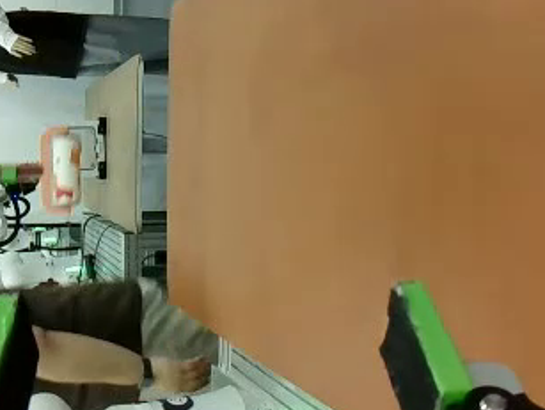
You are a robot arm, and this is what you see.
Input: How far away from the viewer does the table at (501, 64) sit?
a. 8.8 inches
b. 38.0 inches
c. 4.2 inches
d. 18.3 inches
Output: d
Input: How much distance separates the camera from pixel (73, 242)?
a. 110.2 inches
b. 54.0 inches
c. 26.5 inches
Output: a
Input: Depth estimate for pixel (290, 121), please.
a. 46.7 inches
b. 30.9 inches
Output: b
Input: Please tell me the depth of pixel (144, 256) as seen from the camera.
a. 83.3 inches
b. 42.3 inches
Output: a
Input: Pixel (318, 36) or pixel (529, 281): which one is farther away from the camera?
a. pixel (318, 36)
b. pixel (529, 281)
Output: a
